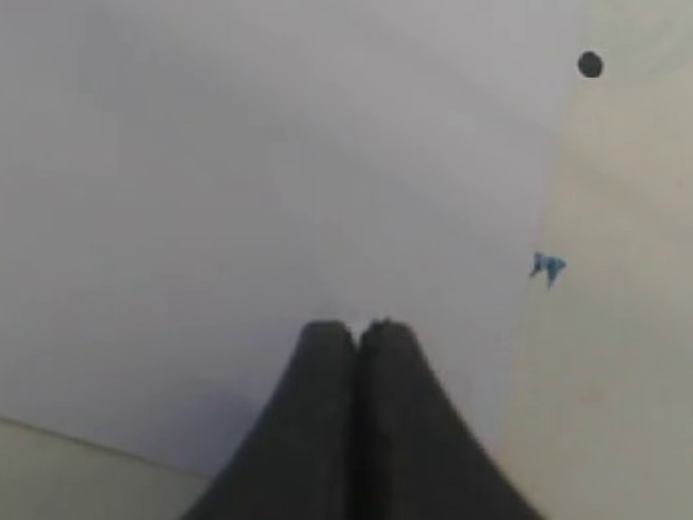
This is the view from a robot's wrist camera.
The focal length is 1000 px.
The distance between the lens and the paper at x=104, y=33 is 13 cm.
You point straight at the paper at x=104, y=33 after moving 3 cm to the left and 4 cm up.
